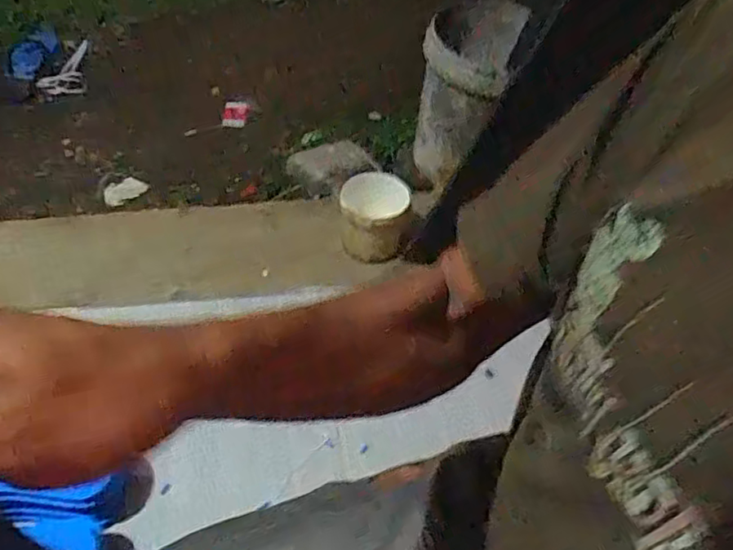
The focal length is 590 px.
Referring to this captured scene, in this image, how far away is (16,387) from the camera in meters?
0.16

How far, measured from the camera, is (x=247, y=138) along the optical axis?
1.39 m

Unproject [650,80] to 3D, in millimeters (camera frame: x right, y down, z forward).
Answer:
(125, -86, 260)

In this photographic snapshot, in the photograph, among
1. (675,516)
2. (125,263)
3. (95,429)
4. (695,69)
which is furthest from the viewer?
(125,263)

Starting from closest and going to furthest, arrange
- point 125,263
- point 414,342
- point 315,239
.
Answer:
point 414,342
point 125,263
point 315,239

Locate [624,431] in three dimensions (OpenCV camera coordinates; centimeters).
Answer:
(10.2, 6.2, 23.3)

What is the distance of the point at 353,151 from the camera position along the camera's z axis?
1.49m

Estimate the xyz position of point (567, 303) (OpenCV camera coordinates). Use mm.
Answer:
(95, 13, 277)

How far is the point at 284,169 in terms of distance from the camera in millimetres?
1464

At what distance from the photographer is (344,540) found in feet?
1.50

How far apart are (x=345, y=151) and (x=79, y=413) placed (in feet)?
4.48

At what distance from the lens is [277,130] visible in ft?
4.66

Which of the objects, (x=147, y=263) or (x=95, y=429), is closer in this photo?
(x=95, y=429)

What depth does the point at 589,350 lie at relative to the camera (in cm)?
25.6

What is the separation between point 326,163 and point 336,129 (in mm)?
128

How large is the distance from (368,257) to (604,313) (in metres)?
0.82

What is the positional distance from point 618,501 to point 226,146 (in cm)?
132.5

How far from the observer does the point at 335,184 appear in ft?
4.83

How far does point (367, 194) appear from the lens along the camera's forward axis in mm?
1047

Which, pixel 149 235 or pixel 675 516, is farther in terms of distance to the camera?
pixel 149 235

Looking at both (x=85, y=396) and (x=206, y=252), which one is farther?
(x=206, y=252)

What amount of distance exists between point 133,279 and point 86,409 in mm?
1000

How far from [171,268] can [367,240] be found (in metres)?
0.40
